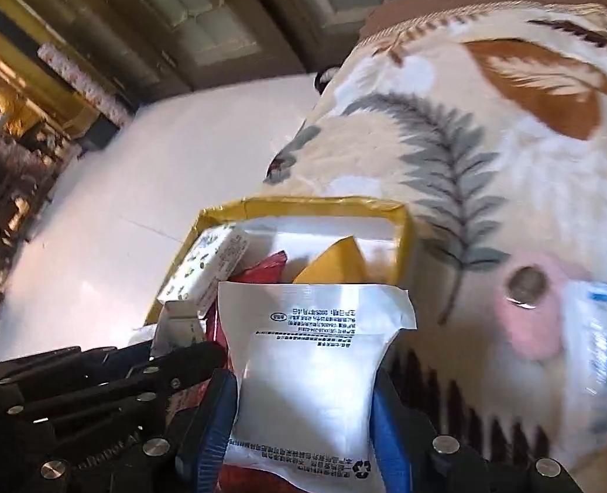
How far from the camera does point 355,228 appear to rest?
0.234 metres

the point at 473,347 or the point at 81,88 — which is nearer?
the point at 473,347

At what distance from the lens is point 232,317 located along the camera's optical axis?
137 millimetres

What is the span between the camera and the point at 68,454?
0.242ft

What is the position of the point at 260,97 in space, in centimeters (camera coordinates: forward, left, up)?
(136.6, 16.7, 60.1)

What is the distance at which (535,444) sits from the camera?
0.135 m

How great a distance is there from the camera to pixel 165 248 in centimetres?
113.5

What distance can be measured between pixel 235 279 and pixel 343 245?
0.089 meters

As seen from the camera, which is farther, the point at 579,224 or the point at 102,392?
the point at 579,224

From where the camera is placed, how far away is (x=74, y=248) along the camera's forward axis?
5.342 feet

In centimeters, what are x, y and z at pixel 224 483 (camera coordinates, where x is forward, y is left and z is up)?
(18.0, 4.8, -14.1)

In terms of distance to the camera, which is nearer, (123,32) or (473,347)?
(473,347)

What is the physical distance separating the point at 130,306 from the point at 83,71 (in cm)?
177.1

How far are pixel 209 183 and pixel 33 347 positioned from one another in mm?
1261

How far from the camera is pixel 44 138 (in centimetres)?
261.7

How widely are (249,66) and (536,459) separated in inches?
62.46

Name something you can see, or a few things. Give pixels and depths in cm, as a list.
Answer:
- blanket (521, 158): 21.4 cm
- white printed pouch (314, 386): 11.5 cm

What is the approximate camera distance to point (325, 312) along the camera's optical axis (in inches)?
4.95
